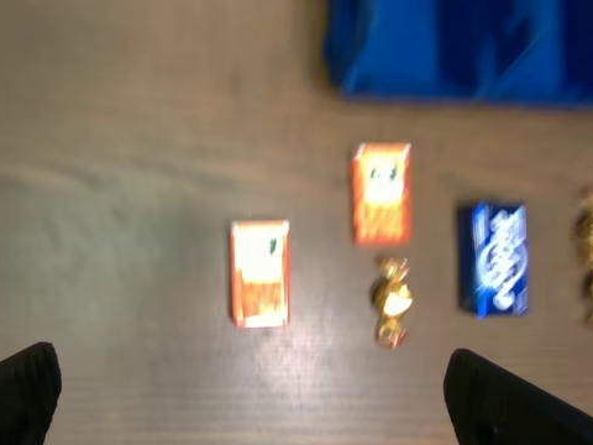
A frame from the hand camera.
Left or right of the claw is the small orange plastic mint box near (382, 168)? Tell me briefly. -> Hmm, right.
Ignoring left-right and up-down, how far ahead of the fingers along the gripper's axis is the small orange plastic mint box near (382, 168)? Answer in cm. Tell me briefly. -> The small orange plastic mint box near (382, 168): 21 cm.
